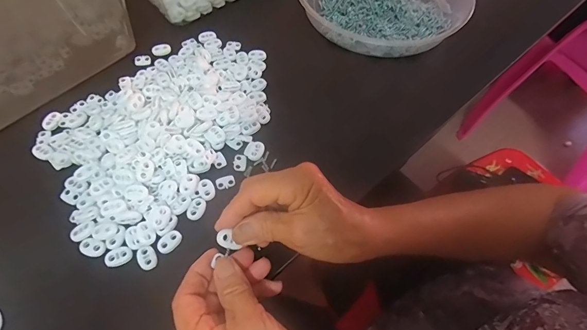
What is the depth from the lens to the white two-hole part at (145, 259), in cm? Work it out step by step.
Edges: (146, 245), (147, 270)
Actual size parallel to the image plane ≈ 2.2 cm
Size in pixels = √((147 - 146)² + (270 - 245)²) = 25 px
Focal length ≈ 340 px
Depth = focal length × actual size / size in pixels = 340 × 2.2 / 25 = 29.9 cm
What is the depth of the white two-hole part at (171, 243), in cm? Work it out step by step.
Edges: (159, 252), (179, 232)
Actual size parallel to the image plane ≈ 2.5 cm
Size in pixels = √((179 - 159)² + (252 - 232)²) = 28 px
Depth = focal length × actual size / size in pixels = 340 × 2.5 / 28 = 30.4 cm
